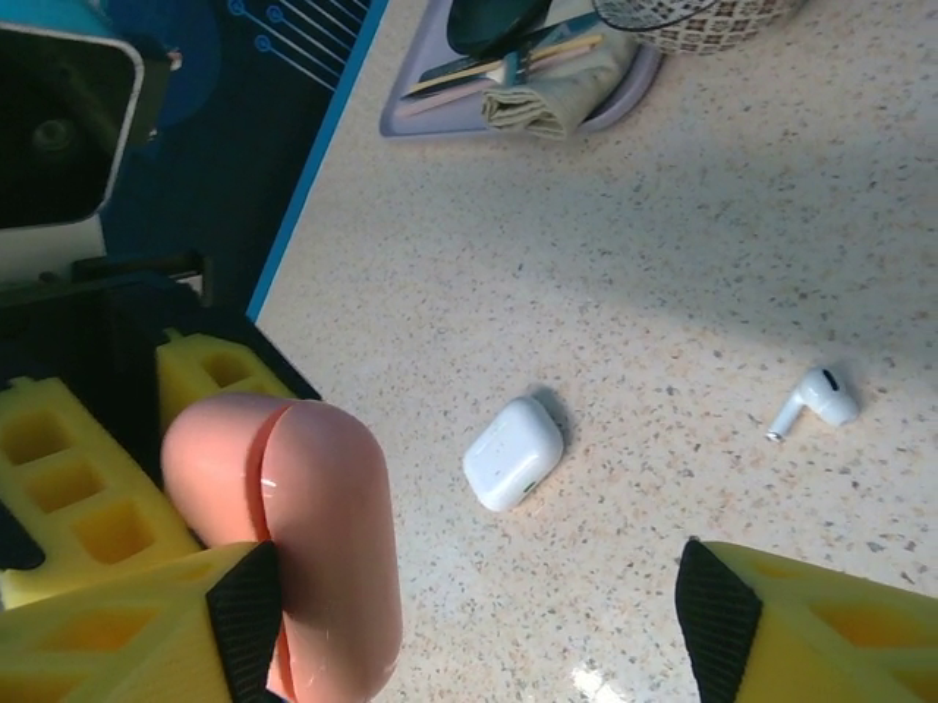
Relative to the white charging case at [519, 447], the salmon-pink charging case at [258, 467] is on the left in the image.
If the robot picked up the white earbud at [818, 391], it would carry it to the white charging case at [519, 447] by moving it to the left in the frame.
Along the camera's depth axis, the salmon-pink charging case at [258, 467] relative to the white earbud at [818, 391] is closer.
the depth move for the salmon-pink charging case at [258, 467] to reach the white charging case at [519, 447], relative to the camera, is farther
